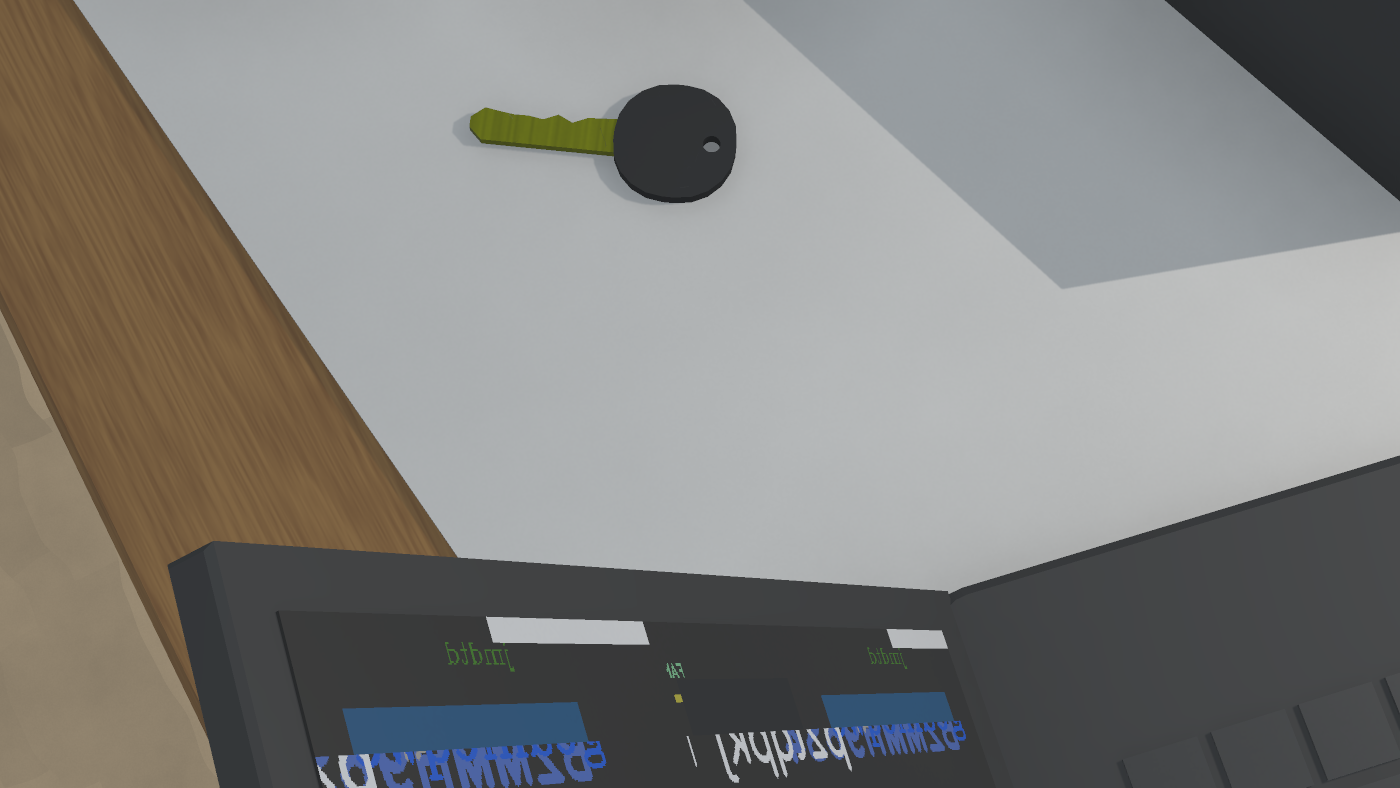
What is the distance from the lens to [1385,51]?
1.459 ft

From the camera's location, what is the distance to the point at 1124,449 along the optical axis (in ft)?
1.520

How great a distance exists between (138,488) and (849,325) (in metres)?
0.159

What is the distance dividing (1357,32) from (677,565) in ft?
0.596

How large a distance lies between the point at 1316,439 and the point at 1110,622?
0.219ft

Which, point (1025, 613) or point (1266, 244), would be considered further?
point (1266, 244)

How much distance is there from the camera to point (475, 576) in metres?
0.303

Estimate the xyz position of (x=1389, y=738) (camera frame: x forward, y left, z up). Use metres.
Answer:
(0.431, -0.139, -0.070)

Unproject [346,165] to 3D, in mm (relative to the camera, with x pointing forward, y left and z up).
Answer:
(483, 80, 52)

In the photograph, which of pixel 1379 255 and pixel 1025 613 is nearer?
pixel 1025 613

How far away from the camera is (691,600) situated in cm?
35.1

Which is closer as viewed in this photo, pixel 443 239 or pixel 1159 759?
pixel 1159 759

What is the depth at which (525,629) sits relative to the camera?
307 mm

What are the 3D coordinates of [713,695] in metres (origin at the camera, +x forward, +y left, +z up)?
(0.343, -0.002, -0.048)

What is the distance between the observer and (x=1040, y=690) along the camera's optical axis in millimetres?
435

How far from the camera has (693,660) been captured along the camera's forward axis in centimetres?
34.3

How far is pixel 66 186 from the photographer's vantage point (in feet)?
1.585

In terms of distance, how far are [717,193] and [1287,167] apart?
0.129 metres

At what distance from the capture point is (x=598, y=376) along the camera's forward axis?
468mm

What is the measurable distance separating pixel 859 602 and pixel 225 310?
163mm

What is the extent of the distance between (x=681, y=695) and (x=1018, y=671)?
0.122 meters
